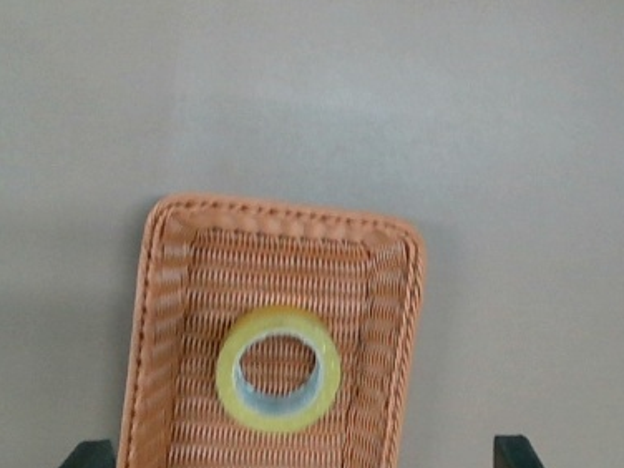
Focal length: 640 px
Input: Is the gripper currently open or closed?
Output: Open
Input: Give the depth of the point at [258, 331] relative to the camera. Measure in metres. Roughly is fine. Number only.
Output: 0.58
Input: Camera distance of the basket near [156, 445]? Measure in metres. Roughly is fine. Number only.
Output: 0.60
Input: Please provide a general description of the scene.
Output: A woven, orange-brown rectangular basket rests on a plain grey surface, with its lower end cut off by the edge of the photo. Inside it lies a roll of yellowish tape. Two dark gripper tips are visible at the bottom of the view.
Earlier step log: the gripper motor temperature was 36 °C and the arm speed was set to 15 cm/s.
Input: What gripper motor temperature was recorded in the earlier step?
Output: 36 °C
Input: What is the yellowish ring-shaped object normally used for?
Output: Sticking or sealing things together
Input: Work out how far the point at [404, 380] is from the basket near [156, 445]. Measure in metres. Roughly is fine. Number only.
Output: 0.23
